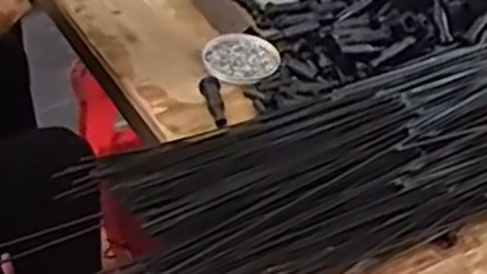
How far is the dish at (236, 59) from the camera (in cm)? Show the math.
Opposite edges: (201, 59), (281, 59)
Physical size ≈ 9.6 cm
Size in pixels = 281 - 201 = 80 px
Focal length ≈ 770 px
Depth = focal length * physical size / size in pixels = 770 * 9.6 / 80 = 92.4 cm
